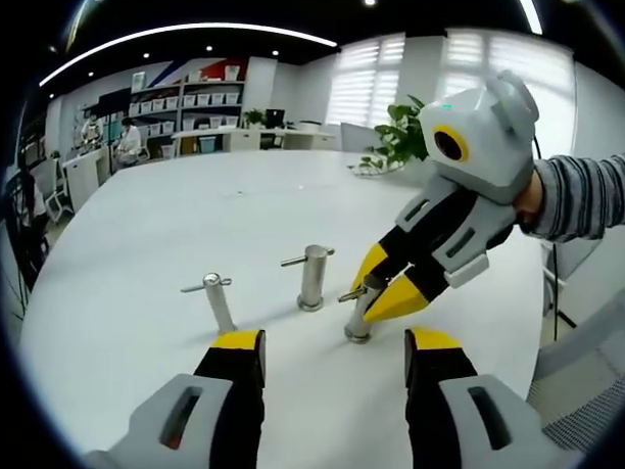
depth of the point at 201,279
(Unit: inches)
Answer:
8.8 in
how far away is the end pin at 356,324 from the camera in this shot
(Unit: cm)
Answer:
16.8 cm
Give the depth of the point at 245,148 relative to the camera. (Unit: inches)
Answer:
101.2 in
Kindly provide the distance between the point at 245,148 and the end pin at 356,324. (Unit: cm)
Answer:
283.3 cm
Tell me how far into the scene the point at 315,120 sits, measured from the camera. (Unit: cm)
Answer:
419.0 cm
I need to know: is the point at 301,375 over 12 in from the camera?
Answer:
No
